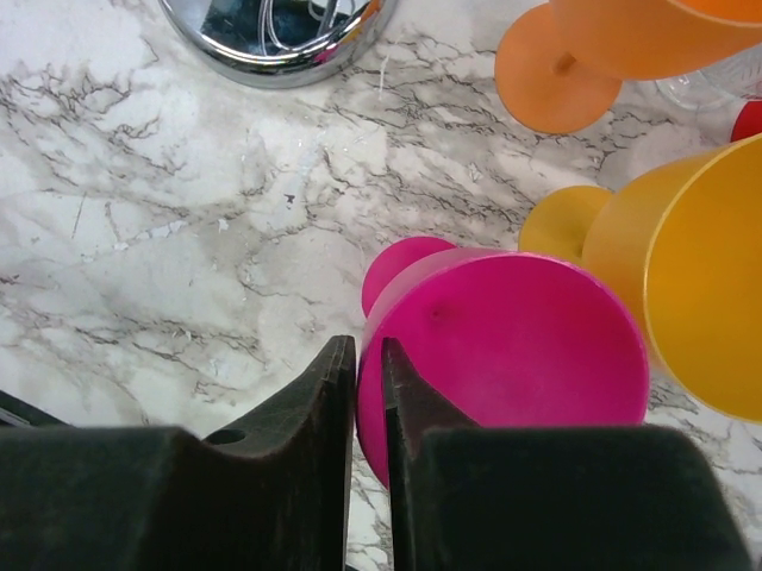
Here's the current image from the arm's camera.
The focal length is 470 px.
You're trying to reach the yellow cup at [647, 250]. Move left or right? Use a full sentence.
Measured against the claw, the yellow cup at [647, 250] lies right.
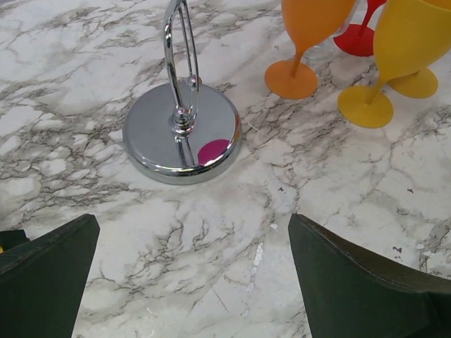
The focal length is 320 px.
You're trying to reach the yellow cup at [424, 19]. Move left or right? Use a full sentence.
Measured against the claw, the yellow cup at [424, 19] lies right.
